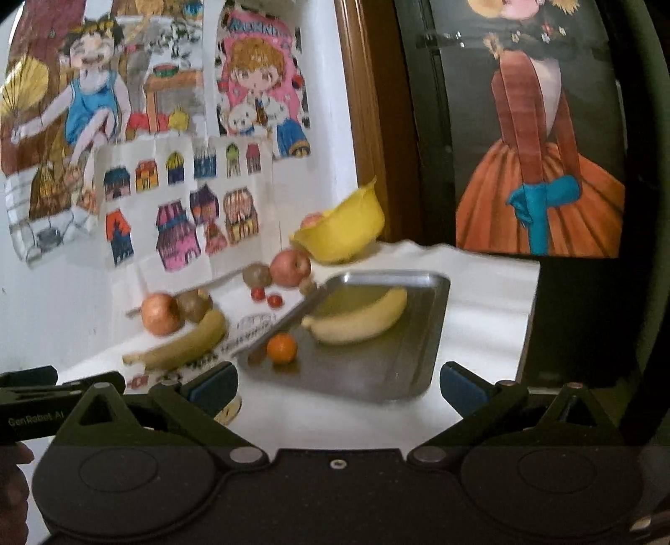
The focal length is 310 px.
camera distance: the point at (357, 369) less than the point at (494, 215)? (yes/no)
Yes
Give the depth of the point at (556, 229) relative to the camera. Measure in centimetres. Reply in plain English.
Measured from the camera, the point at (556, 229) is 78.3 cm away.
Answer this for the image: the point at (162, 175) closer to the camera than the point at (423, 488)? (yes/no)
No
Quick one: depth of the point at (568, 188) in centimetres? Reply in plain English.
The depth at the point at (568, 188) is 72.1 cm.
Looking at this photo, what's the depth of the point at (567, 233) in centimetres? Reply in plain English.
The point at (567, 233) appears at a camera distance of 77.2 cm.
